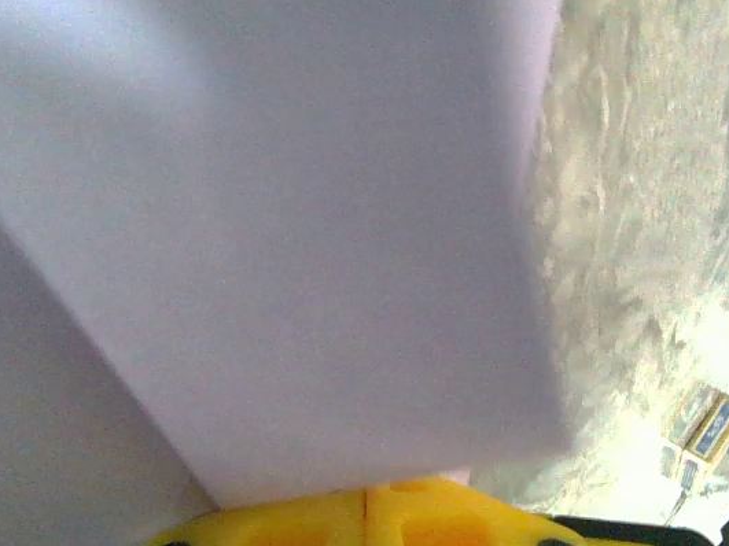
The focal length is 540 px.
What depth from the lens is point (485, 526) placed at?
67 mm

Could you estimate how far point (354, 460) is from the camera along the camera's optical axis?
7.8 centimetres

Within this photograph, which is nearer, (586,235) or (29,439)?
(29,439)

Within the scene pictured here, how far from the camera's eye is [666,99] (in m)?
0.118

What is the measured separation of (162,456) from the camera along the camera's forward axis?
6.2cm

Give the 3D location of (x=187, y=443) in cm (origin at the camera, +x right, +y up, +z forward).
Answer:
(-2.2, -2.1, 6.5)

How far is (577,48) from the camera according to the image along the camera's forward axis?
0.281ft

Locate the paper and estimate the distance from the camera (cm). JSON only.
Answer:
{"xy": [320, 228], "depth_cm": 6.0}

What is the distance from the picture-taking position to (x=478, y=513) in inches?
2.70

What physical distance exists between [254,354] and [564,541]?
4.2 cm

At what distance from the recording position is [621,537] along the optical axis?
13.0 centimetres

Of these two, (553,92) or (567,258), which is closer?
(553,92)

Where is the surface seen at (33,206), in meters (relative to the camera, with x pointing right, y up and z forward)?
(-0.026, 0.005, 0.042)

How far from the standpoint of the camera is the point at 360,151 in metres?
0.059

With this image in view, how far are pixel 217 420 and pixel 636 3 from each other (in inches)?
3.73

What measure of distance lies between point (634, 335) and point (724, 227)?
0.207ft

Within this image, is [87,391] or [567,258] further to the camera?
[567,258]

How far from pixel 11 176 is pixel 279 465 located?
0.161ft
